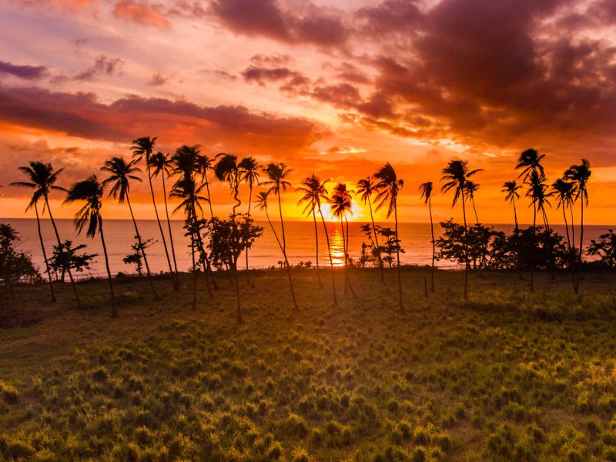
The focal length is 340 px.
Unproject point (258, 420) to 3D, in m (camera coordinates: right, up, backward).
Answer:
(-2.15, -8.19, -14.74)

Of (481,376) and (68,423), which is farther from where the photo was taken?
(481,376)

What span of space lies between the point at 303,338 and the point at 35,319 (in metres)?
27.8

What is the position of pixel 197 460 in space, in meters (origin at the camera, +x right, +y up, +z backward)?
(-3.82, -7.92, -11.77)

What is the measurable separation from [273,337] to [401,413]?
49.9 ft

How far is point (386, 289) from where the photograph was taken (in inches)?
1966

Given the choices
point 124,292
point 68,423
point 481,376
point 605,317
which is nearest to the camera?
point 68,423

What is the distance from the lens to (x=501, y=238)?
76.8 meters

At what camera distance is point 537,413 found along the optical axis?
46.0 ft

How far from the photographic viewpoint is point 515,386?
657 inches

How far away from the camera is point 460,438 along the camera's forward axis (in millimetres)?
12773

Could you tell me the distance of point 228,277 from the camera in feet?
214

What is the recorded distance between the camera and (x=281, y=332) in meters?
30.0

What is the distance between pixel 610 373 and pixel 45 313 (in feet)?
157

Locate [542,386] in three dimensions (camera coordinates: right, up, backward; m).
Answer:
(11.44, -7.57, -16.59)

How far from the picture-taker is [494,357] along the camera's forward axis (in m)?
21.5

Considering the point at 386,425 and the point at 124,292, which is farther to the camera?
the point at 124,292

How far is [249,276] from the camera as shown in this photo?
67812 millimetres

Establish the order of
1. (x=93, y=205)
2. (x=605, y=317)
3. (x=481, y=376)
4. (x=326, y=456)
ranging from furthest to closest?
(x=93, y=205) → (x=605, y=317) → (x=481, y=376) → (x=326, y=456)

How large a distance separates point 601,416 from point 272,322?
83.1 feet

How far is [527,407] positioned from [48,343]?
31.8 metres

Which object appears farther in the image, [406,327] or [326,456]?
[406,327]

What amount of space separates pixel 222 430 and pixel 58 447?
5833 mm
